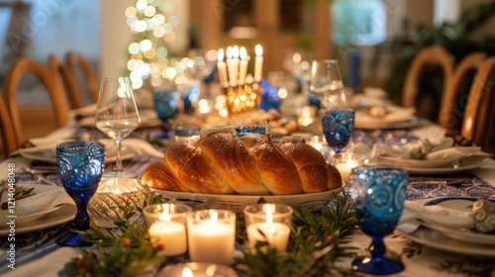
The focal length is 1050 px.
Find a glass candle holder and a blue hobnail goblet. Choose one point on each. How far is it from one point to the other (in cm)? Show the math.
Glass candle holder: pixel (117, 200), depth ≈ 161.6 cm
Blue hobnail goblet: pixel (378, 213), depth ≈ 143.1 cm
Gap across the image ≈ 38.0 cm
Depth gap = 161.6 - 143.1 = 18.5 cm
Distance = sqrt(gap across the image^2 + depth gap^2) = sqrt(38.0^2 + 18.5^2) = 42.3 cm
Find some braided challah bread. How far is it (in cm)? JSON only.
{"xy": [242, 166], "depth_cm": 164.3}
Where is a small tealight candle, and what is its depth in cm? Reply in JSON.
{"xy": [211, 235], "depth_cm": 141.8}
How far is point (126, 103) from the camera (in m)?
1.867
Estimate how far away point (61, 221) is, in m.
1.610
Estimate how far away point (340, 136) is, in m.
2.052
